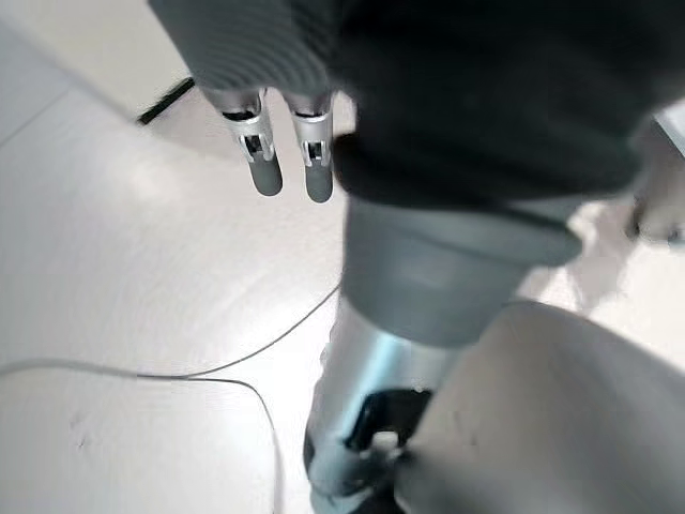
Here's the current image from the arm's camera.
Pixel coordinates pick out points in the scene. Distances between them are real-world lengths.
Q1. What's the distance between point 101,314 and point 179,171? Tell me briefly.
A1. About 0.318 m apart.

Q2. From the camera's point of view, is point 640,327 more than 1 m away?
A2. no

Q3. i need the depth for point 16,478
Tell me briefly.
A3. Estimated at 0.659 m.

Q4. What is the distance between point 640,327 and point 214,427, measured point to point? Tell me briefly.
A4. I'd say 0.857 m.

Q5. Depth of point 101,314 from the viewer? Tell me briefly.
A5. Its depth is about 0.653 m.

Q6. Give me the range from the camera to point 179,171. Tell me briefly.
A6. Its depth is about 0.656 m.

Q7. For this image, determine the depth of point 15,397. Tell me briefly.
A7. Roughly 0.652 m from the viewpoint.

